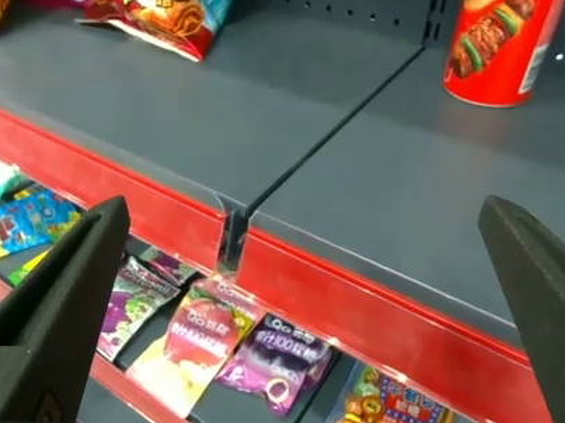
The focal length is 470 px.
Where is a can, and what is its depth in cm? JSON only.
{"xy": [512, 9], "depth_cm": 30.5}
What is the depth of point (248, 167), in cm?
29.1
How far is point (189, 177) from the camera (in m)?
0.281
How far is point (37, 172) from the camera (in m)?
0.350
